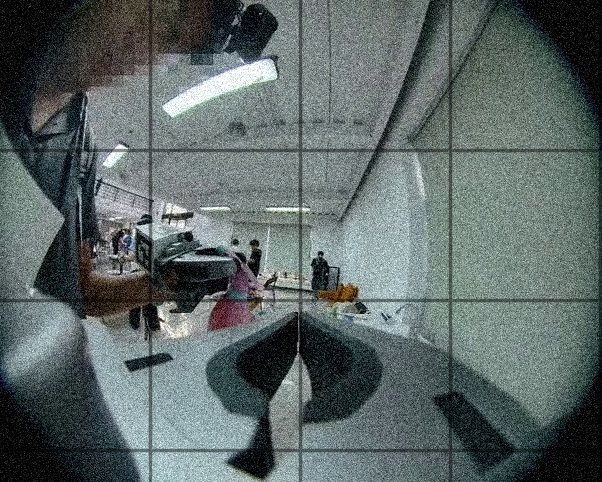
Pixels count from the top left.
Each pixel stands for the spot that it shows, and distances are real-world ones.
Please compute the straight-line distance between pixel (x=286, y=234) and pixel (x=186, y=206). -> around 11.5 feet
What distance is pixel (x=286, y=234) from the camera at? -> around 14.8 feet
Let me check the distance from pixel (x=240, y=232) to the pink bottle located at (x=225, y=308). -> around 15.8 feet
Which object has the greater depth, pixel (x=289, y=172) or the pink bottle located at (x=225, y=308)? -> pixel (x=289, y=172)
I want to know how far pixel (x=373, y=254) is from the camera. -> around 5.8 feet
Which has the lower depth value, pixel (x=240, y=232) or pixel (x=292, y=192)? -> pixel (x=292, y=192)
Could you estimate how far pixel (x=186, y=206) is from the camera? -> around 12.8 feet
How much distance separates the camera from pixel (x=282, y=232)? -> around 14.9 feet
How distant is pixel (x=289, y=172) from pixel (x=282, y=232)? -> around 7.7 feet
